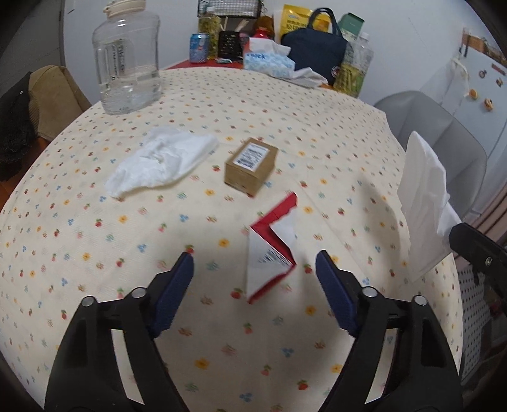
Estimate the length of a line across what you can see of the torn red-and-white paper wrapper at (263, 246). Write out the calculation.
True span ≈ 3.2 cm
Opposite edges: (248, 246), (291, 248)
Span in the image = sqrt((291 - 248)^2 + (248 - 246)^2) = 43 px
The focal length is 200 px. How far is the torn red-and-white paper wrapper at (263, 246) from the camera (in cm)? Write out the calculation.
Distance = focal length * true span / span in the image = 200 * 3.2 / 43 = 14.9 cm
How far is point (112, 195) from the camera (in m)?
0.143
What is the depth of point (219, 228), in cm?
14.9
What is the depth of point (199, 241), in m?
0.139
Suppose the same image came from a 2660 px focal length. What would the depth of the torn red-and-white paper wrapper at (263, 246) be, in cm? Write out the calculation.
Distance = focal length * true span / span in the image = 2660 * 3.2 / 43 = 198.0 cm
